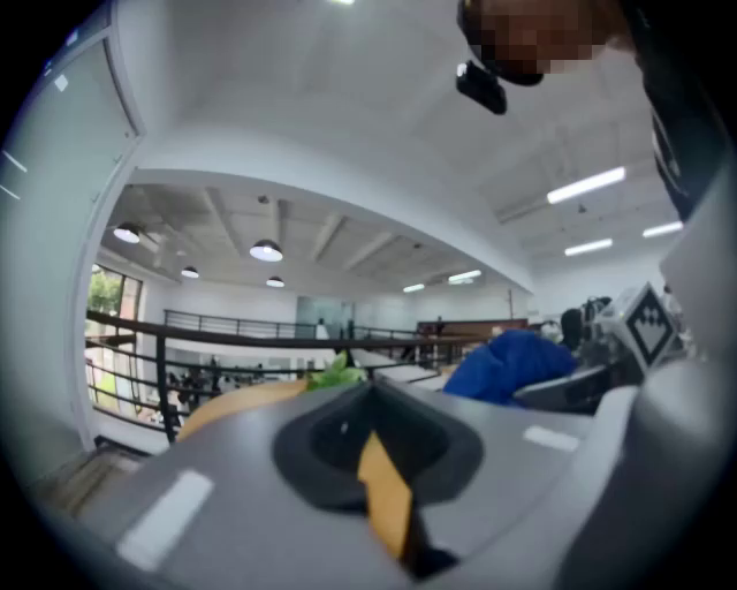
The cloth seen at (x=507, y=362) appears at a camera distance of 15 centimeters.
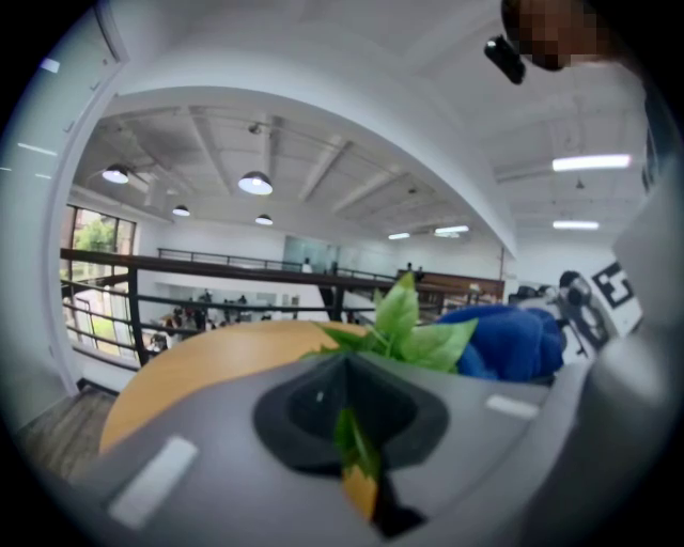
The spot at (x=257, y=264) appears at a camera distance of 569 centimeters.
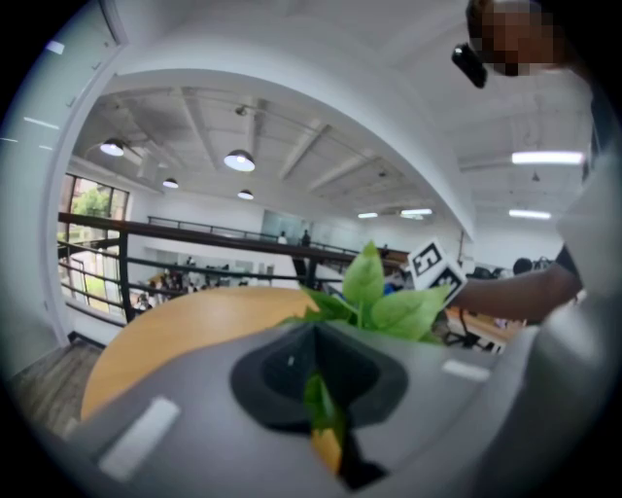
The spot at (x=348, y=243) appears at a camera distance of 801 centimeters.
